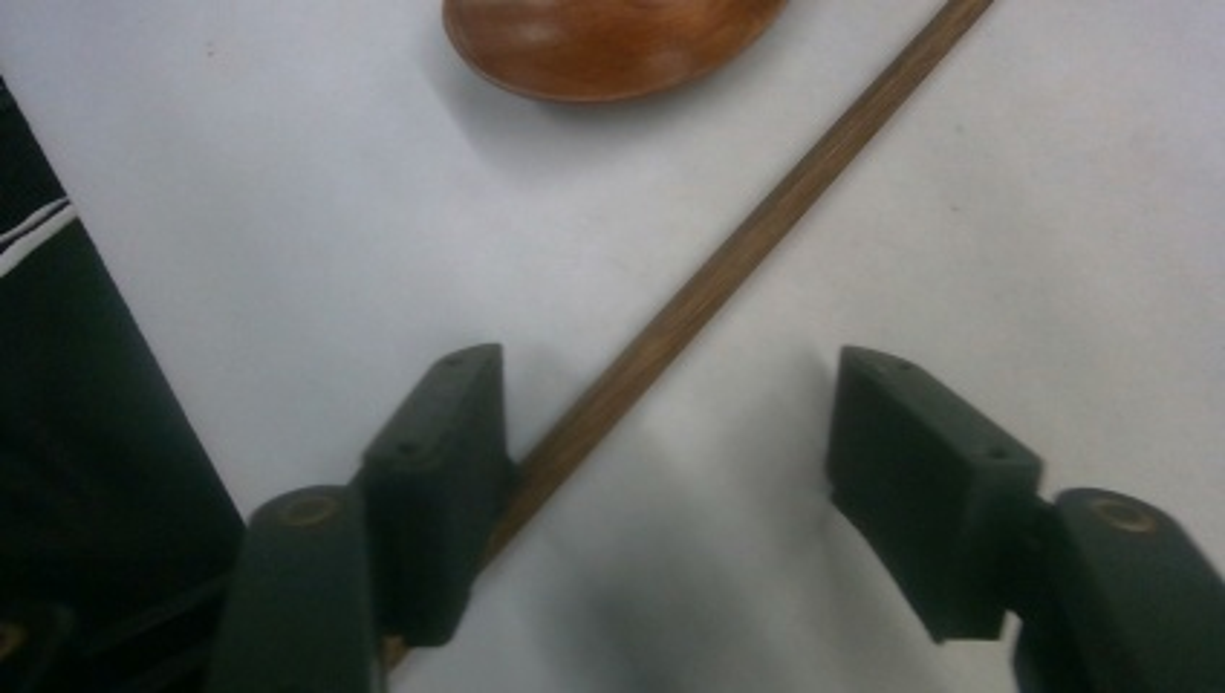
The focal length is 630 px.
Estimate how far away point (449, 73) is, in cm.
11.5
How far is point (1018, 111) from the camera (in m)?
0.113
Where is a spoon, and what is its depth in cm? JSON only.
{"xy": [579, 50], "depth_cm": 9.6}
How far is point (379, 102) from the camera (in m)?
0.114
